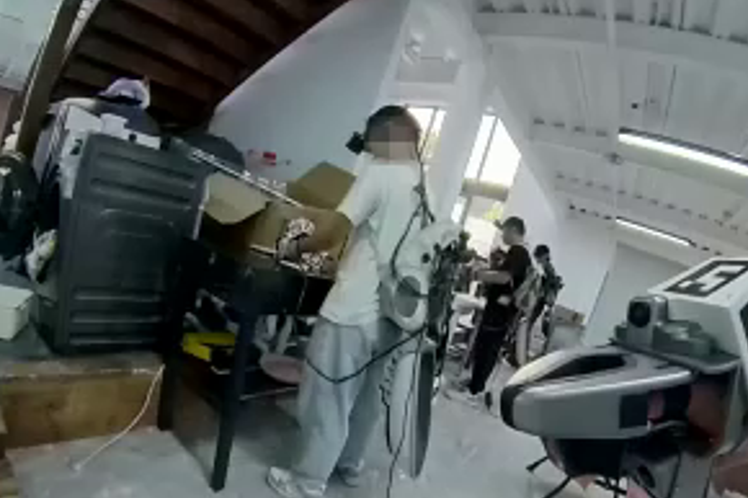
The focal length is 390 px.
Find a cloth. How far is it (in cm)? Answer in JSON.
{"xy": [385, 199], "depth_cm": 118.0}
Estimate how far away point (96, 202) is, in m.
1.198
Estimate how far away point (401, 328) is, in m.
1.260
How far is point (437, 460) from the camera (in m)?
1.934
